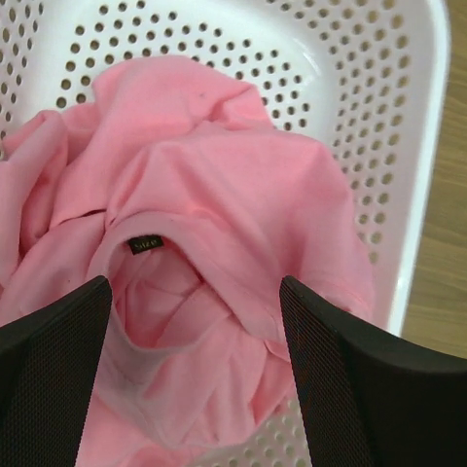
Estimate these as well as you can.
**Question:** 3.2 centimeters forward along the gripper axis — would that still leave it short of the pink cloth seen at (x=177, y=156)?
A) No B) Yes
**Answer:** B) Yes

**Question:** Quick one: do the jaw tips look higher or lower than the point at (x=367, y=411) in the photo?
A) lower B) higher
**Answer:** B) higher

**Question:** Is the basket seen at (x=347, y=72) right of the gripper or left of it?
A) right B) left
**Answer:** A) right

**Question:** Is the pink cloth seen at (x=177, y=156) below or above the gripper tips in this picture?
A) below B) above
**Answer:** B) above

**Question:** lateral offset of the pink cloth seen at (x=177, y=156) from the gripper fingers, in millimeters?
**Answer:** 10 millimeters left

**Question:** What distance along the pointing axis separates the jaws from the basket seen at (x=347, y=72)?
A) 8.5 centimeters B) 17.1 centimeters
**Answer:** B) 17.1 centimeters

